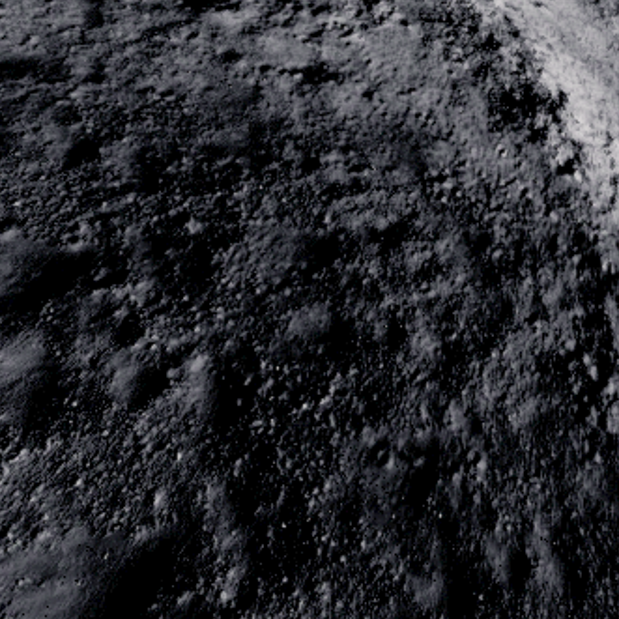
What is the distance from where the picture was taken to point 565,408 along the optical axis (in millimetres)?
11046

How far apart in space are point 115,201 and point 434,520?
6824 millimetres

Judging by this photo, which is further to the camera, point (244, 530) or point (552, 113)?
point (552, 113)

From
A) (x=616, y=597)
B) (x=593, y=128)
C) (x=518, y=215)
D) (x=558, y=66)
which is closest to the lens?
(x=616, y=597)

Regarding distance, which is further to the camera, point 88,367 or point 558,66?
point 558,66

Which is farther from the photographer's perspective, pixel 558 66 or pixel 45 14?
pixel 558 66

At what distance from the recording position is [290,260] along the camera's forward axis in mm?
10517

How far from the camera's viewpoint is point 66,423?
7.82 meters

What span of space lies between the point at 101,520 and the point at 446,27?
62.1 ft

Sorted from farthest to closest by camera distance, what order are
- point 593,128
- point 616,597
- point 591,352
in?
1. point 593,128
2. point 591,352
3. point 616,597

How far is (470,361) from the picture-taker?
1080 cm

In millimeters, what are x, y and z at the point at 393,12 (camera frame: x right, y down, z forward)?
(2722, -9562, 18385)

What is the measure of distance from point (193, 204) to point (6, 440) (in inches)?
179

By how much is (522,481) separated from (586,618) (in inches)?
82.2

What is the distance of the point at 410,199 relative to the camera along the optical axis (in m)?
12.9

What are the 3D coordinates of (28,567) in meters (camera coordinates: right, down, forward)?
(-2.74, 2.58, 6.90)

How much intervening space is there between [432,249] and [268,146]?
3910 millimetres

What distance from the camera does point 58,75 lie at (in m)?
10.8

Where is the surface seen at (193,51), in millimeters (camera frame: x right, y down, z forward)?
(-2311, -5371, 12646)

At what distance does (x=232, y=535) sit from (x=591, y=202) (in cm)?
1487

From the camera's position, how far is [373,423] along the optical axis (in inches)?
365

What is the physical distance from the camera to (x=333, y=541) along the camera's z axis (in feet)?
26.4

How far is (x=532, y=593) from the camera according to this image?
8.54 meters
